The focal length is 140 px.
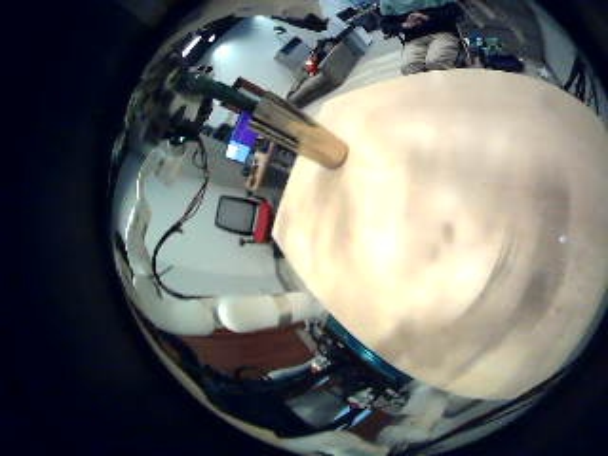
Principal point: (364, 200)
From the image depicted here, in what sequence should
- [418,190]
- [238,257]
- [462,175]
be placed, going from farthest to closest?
1. [238,257]
2. [418,190]
3. [462,175]

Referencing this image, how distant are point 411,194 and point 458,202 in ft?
0.306

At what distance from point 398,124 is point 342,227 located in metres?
0.310

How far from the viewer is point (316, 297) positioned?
1.216ft

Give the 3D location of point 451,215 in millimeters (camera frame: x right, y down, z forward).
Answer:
(152, 26, 226)

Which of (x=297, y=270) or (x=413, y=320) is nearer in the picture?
(x=413, y=320)

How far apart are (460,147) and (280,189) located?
2.557 m

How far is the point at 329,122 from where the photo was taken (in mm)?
567

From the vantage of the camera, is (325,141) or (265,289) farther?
(265,289)

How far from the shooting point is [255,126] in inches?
9.83

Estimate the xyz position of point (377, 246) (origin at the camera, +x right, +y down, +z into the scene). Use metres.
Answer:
(0.027, 0.098, 0.298)

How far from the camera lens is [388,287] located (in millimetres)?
257

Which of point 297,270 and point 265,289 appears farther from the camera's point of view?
point 265,289

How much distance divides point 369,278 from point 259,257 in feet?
7.351

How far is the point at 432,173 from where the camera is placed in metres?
0.265

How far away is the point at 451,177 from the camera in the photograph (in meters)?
0.241

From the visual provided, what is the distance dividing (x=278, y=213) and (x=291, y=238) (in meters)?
0.215

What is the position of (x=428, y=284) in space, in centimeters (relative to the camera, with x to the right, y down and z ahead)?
(11.3, 14.8, 21.8)

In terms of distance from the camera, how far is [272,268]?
5.909 feet

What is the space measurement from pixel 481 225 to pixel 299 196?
588 millimetres

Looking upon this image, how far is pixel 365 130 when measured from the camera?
0.413 m

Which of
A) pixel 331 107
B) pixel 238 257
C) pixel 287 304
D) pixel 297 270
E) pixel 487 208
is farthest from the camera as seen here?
pixel 238 257

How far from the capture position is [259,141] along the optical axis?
154.7 centimetres
